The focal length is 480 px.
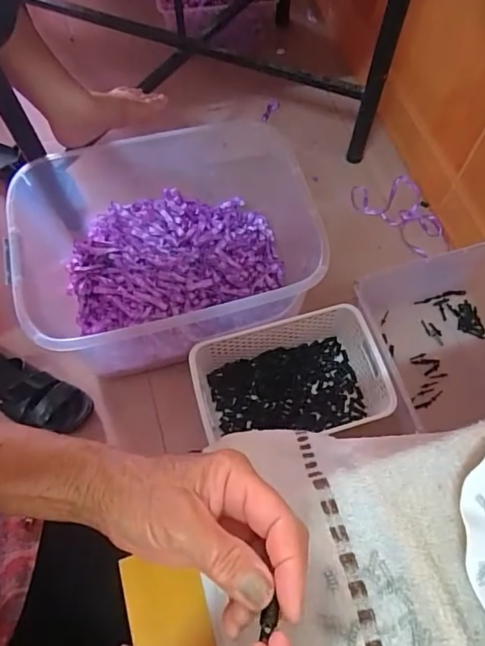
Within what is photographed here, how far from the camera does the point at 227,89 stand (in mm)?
1051

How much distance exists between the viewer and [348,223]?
103.6cm

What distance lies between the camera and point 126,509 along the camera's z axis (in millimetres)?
267

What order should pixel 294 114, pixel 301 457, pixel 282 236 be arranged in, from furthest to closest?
pixel 294 114 > pixel 282 236 > pixel 301 457

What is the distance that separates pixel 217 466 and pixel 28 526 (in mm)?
217

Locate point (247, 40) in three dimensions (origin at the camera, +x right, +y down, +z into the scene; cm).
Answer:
(1.7, -69.8, 114.7)

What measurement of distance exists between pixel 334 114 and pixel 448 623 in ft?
3.518

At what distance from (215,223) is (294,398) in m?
0.367

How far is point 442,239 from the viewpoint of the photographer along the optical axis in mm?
973

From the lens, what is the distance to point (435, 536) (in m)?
0.337

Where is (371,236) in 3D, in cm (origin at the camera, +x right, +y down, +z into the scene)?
(28.2, -18.9, 100.5)

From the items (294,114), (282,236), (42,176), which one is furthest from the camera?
(294,114)

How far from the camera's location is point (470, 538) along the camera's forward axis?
316mm

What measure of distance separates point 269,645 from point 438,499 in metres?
0.176

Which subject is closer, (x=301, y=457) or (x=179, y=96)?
(x=301, y=457)

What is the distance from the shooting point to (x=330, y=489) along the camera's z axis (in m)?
0.351

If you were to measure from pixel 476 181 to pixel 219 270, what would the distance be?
0.512 metres

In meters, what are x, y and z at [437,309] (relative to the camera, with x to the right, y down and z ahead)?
(0.399, -0.030, 0.944)

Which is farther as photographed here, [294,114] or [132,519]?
[294,114]

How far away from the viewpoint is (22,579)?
374 mm

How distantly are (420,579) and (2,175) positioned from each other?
108.1 centimetres

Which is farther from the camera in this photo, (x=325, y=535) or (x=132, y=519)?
(x=325, y=535)

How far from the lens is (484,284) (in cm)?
90.2
